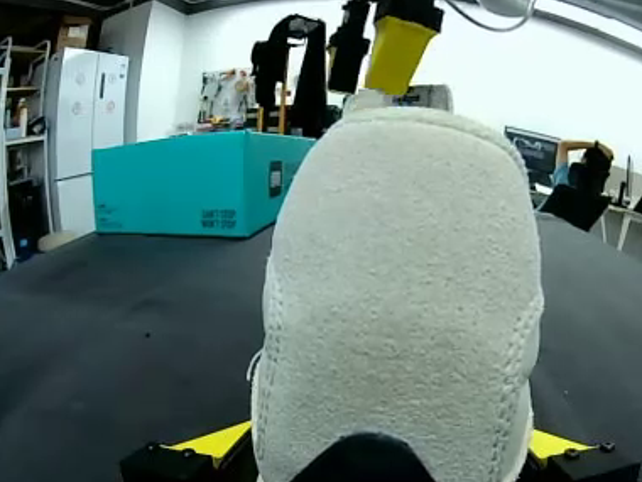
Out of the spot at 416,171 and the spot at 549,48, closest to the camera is the spot at 416,171.
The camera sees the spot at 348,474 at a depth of 5.6 centimetres.
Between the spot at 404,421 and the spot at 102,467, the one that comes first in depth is the spot at 404,421.
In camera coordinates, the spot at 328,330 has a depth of 6.8 centimetres.
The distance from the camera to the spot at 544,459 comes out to 6.6 centimetres.
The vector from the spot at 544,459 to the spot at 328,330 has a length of 6.8 centimetres.
